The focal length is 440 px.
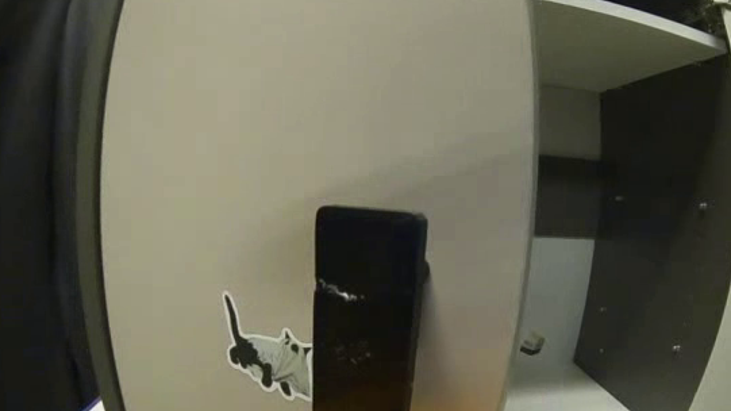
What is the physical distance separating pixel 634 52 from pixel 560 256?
28.9 centimetres

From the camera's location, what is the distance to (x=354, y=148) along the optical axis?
13.9 centimetres

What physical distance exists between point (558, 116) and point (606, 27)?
21.8 centimetres

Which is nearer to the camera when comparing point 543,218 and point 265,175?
point 265,175

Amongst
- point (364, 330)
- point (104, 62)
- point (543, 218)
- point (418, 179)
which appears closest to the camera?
point (364, 330)

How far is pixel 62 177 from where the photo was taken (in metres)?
0.610

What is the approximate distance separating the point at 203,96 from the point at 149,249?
76 mm

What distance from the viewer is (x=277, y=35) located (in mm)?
144

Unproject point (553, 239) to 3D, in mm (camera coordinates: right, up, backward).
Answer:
(228, -44, -487)

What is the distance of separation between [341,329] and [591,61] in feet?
1.287

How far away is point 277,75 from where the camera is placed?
0.476 feet

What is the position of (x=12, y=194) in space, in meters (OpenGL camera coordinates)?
(-0.575, 0.035, -0.536)

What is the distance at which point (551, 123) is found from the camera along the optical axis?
0.479 metres

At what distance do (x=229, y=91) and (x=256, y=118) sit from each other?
0.018 meters

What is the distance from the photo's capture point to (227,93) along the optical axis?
0.496 ft

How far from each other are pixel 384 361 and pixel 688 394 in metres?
0.365

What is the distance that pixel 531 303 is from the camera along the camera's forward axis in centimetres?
49.1

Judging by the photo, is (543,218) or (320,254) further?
(543,218)

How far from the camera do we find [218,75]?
0.499ft

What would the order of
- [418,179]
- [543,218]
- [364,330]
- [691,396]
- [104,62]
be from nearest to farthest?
[364,330]
[418,179]
[104,62]
[691,396]
[543,218]

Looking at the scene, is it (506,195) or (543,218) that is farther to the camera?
(543,218)

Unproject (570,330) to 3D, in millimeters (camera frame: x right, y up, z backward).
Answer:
(268, -178, -493)

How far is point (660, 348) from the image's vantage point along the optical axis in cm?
33.5
